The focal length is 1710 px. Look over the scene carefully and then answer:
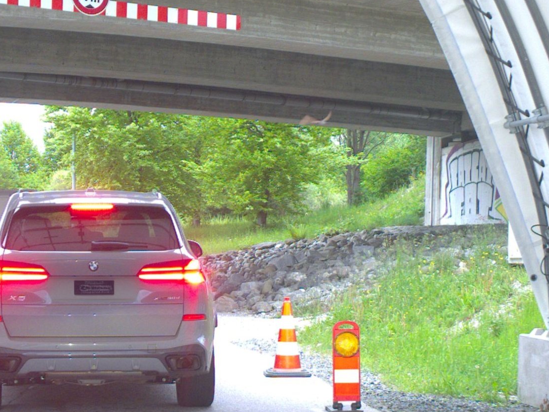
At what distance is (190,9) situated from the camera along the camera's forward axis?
1127 inches

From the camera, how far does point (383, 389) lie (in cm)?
1563

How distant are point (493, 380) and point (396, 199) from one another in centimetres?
3883

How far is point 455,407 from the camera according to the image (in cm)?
1405

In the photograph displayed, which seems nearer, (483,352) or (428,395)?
(428,395)

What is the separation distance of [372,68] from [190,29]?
941cm

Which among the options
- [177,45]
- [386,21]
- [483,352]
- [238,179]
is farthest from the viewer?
[238,179]

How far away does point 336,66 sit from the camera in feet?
121

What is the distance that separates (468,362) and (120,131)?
37.5 meters

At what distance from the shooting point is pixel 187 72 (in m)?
34.7

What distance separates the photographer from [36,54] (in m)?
32.6

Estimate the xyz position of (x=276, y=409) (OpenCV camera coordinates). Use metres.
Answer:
(0.01, 1.63, 13.75)

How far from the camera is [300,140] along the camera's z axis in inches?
2093

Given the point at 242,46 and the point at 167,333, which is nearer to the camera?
the point at 167,333

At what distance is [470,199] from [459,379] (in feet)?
96.4

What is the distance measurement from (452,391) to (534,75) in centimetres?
294

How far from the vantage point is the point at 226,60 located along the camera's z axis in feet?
116

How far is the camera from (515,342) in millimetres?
17966

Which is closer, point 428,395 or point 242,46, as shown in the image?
point 428,395

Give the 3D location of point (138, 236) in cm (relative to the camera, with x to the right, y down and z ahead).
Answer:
(-103, 23, 1291)

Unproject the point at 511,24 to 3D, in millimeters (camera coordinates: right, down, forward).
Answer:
(1978, -1500, 14295)

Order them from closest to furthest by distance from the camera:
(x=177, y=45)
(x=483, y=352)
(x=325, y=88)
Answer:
(x=483, y=352), (x=177, y=45), (x=325, y=88)

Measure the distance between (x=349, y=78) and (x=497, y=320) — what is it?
1696 centimetres
